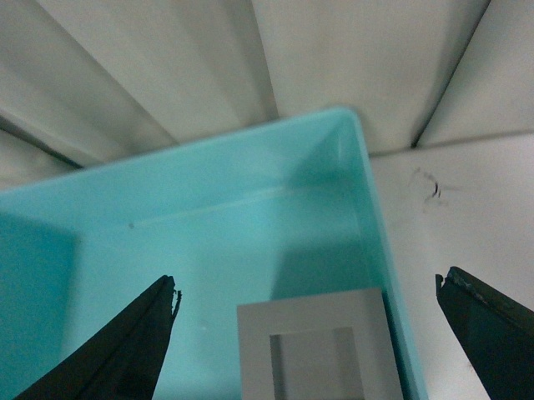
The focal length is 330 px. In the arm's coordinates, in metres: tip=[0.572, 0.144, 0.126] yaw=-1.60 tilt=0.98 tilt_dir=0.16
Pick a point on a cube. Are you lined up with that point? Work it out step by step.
Cube: at (314, 349)
Spot straight below the gripper: (329, 316)
Gap right in the picture ~ -0.011 m
Gap up in the picture ~ -0.017 m
Picture right, in the arm's axes = (cos(yaw), sin(yaw)) = (cos(-1.60), sin(-1.60)) = (-0.029, -1.000)
Picture up, in the arm's axes = (-sin(yaw), cos(yaw)) = (1.000, -0.029)
Move = gap right * picture right + gap up * picture up = -0.011 * (-0.029, -1.000) + (-0.017) * (1.000, -0.029) = (-0.017, 0.011) m
New position = tip + move = (0.572, 0.144) + (-0.017, 0.011) = (0.555, 0.155) m
Length of the move = sqrt((-0.017)**2 + 0.011**2) = 0.02025 m
Lined up (within 0.02 m)? 0.02025 >= 0.02, so no
